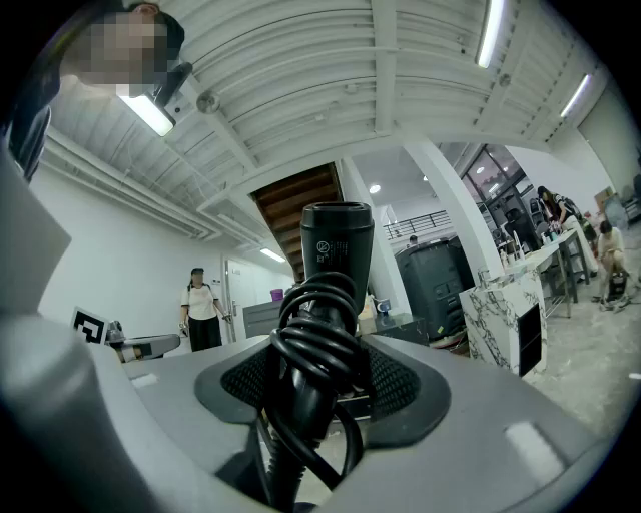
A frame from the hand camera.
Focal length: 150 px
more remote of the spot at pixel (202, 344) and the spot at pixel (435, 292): the spot at pixel (202, 344)
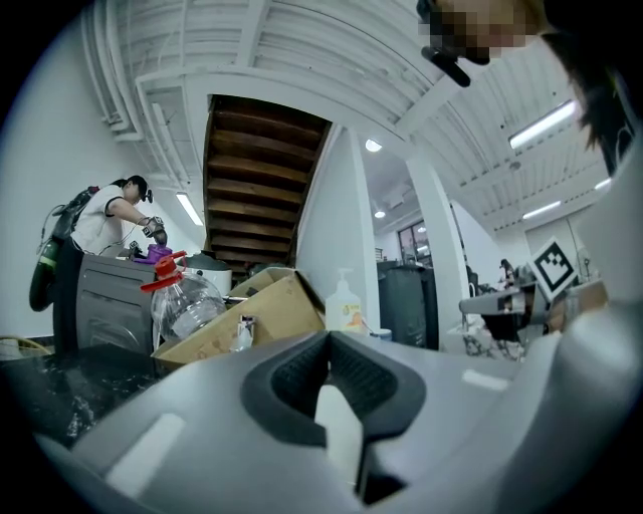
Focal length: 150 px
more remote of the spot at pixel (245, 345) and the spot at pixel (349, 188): the spot at pixel (349, 188)
